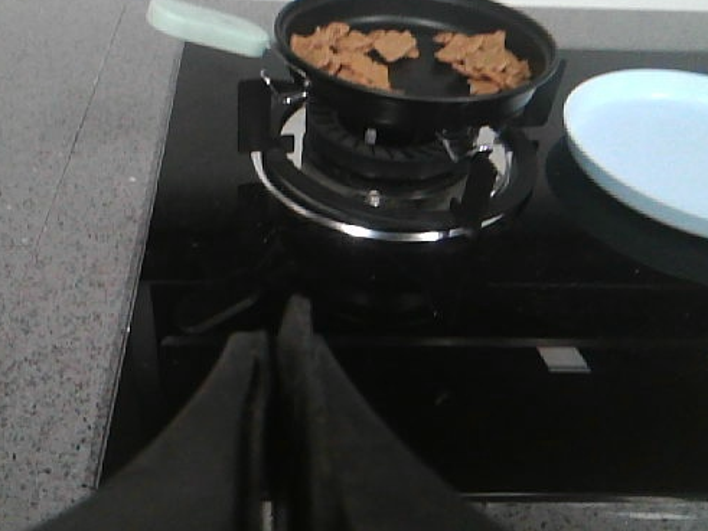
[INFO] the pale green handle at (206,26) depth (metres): 0.352
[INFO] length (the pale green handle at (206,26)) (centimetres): 6.3
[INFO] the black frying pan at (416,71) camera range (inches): 16.7
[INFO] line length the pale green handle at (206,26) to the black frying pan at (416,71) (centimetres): 13.8
